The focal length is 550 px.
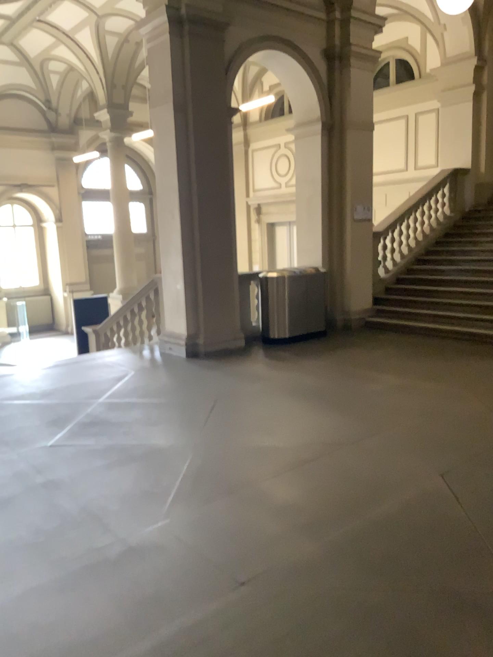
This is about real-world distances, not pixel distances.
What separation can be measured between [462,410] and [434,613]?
261 cm

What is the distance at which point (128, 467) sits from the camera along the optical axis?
3.75m

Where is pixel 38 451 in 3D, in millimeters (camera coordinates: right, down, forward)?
(-1527, 963, 4066)

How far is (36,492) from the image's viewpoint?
135 inches

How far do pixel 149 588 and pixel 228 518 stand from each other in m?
0.68

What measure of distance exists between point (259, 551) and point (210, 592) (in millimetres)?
379

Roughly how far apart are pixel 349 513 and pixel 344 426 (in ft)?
4.44

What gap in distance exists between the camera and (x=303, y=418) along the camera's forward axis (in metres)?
4.59

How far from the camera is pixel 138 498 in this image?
331 centimetres

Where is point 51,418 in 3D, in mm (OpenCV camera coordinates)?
(-1684, 843, 4781)

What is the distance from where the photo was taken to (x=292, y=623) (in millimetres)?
2199

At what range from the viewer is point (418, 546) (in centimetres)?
270

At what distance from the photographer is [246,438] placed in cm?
420

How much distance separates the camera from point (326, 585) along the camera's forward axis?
243 cm

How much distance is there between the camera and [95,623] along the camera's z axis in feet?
7.33

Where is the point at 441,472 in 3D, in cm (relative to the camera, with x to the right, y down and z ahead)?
(124, 96, 349)
